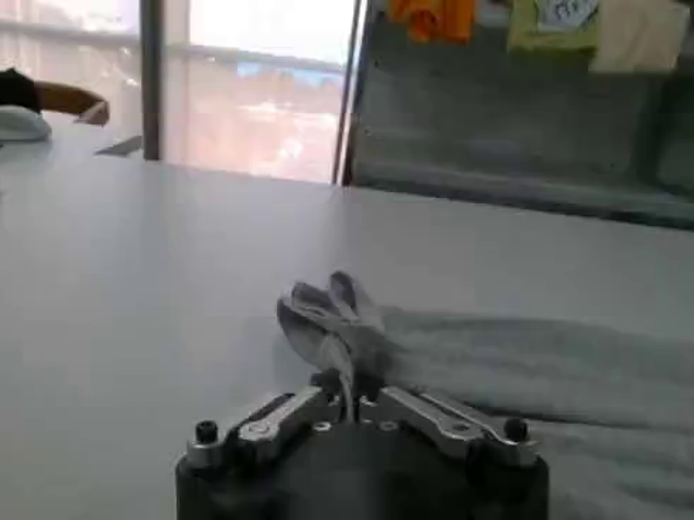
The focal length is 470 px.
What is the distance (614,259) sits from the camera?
0.487 meters

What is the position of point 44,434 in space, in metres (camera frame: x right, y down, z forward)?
(-0.116, 0.067, 0.170)

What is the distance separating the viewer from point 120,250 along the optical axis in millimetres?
331

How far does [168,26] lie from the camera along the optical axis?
5.100 feet

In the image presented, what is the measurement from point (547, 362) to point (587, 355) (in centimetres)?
2.9

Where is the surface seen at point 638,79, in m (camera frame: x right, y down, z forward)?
(0.858, -0.532, 1.430)

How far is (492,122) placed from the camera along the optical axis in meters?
1.466

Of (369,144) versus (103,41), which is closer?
(369,144)

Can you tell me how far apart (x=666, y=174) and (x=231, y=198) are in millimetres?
1383

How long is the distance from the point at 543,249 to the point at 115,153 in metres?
0.567

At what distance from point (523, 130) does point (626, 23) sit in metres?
0.456

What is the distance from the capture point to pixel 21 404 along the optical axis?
0.181 m

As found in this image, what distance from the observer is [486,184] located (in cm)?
114.2

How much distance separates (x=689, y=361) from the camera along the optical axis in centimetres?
29.4

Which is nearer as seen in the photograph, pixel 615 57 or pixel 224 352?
pixel 224 352

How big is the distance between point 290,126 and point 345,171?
726 mm

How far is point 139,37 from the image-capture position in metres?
1.568

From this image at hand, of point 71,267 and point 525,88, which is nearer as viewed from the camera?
point 71,267

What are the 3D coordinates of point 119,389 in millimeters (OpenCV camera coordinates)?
(-101, 57, 200)

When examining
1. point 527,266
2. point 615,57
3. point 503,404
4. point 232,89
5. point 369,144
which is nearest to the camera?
point 503,404

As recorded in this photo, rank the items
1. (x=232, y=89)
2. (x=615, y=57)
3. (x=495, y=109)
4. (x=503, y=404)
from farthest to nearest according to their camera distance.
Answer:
(x=232, y=89) > (x=495, y=109) > (x=615, y=57) > (x=503, y=404)

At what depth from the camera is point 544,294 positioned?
37.4cm

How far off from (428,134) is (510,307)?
121.9 centimetres
